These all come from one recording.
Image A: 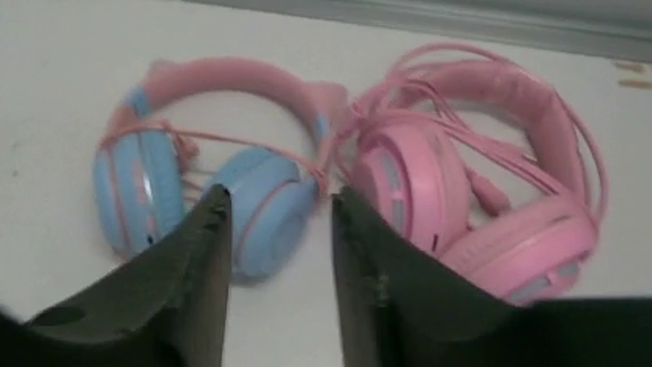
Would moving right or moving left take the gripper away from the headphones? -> right
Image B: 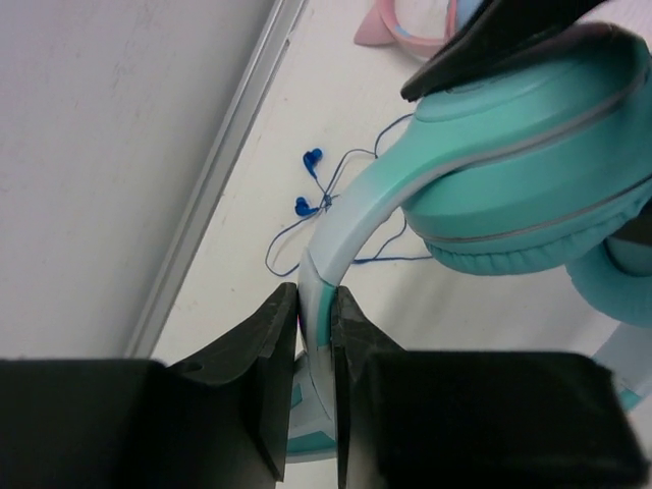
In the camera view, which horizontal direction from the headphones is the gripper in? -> left
